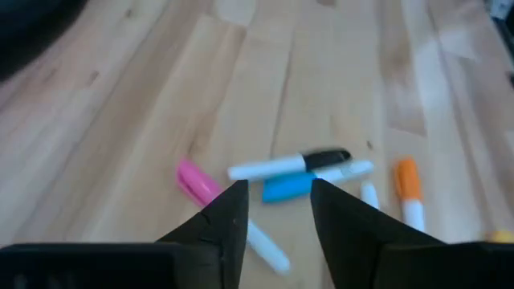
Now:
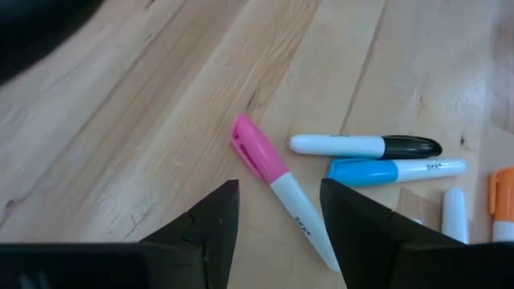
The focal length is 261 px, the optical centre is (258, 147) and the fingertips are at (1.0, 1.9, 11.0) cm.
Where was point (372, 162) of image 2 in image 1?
[297, 176]
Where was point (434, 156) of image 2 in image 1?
[346, 161]
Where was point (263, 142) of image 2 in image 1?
[206, 179]
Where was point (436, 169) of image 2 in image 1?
[348, 172]
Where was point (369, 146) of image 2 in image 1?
[293, 165]
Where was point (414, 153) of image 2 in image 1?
[330, 162]
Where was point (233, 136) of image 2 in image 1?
[179, 180]
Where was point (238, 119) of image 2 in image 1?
[181, 165]
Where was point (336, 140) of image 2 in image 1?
[266, 166]
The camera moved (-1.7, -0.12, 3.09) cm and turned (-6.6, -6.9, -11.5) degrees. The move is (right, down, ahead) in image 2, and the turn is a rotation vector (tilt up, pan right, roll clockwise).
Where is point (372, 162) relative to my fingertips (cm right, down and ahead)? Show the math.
Match in image 1: (297, 176)
Lens distortion: small
With the camera's turn undone = (297, 176) rotated by (6.6, 6.9, 11.5) degrees = (326, 157)
Disparity in x = 326 − 372 = -46 px
Pixels from centre = 326 − 258 = 68 px
Depth = (focal length × move right − pixels from centre × move ahead) / disparity = (261 × (-1.7) − 68 × 3.09) / (-46) = (-443.7 − 210.12) / (-46) = -653.82 / (-46) = 14.2 cm
Right of the camera = (x − centre x) × depth / focal length = (372 − 258) × 14.2 / 261 = 6.2 cm
Down from the camera = (y − centre y) × depth / focal length = (162 − 147) × 14.2 / 261 = 0.8 cm
Offset = (right, down, depth) − fingertips = (6.2, 0.8, 14.2) − (1.0, 1.9, 11.0) = (5.2, -1.1, 3.2) cm
If I closed now, would that point be between the fingertips? no
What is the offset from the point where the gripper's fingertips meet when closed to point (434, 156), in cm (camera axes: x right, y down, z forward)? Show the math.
Match in image 1: (346, 161)
Lens distortion: small
With the camera's turn undone = (346, 161) rotated by (6.6, 6.9, 11.5) degrees = (380, 152)
Disparity in x = 380 − 434 = -54 px
Pixels from centre = 380 − 258 = 122 px
Depth = (focal length × move right − pixels from centre × move ahead) / disparity = (261 × (-1.7) − 122 × 3.09) / (-54) = (-443.7 − 376.98) / (-54) = -820.68 / (-54) = 15.2 cm
Right of the camera = (x − centre x) × depth / focal length = (434 − 258) × 15.2 / 261 = 10.2 cm
Down from the camera = (y − centre y) × depth / focal length = (156 − 147) × 15.2 / 261 = 0.5 cm
Offset = (right, down, depth) − fingertips = (10.2, 0.5, 15.2) − (1.0, 1.9, 11.0) = (9.2, -1.4, 4.2) cm
If I closed now, would that point be between the fingertips? no
